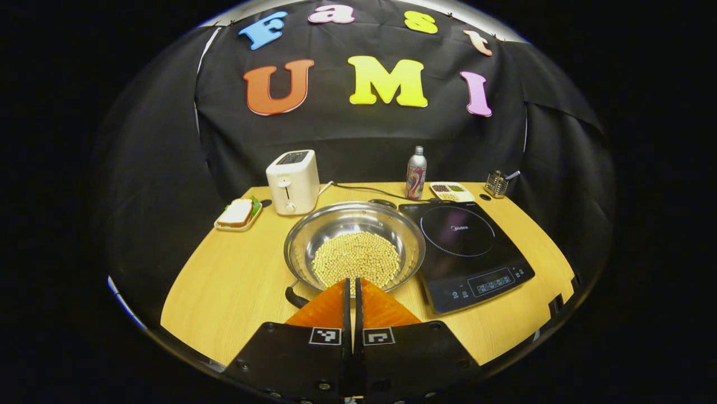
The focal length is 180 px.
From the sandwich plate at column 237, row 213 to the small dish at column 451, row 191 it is 0.71 metres.
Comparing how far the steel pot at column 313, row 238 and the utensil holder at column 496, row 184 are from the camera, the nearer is the steel pot.
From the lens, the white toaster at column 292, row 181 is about 0.45 metres away.
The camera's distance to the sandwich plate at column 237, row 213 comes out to 0.45 metres.
